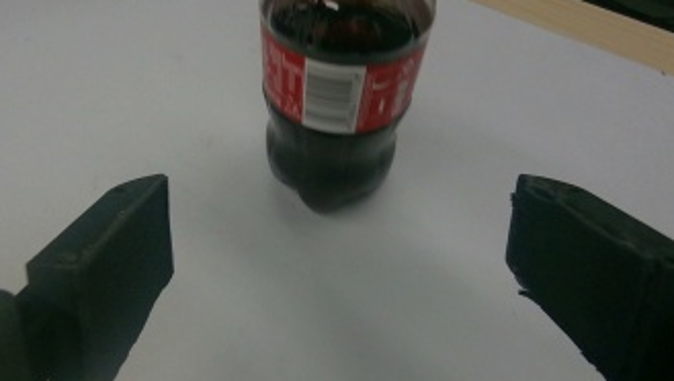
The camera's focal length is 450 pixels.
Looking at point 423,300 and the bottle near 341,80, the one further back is point 423,300.
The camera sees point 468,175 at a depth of 24.7 cm.
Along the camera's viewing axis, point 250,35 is 30.1 cm out.
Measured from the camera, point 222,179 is 23.1 cm away.
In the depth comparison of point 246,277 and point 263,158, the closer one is point 246,277.
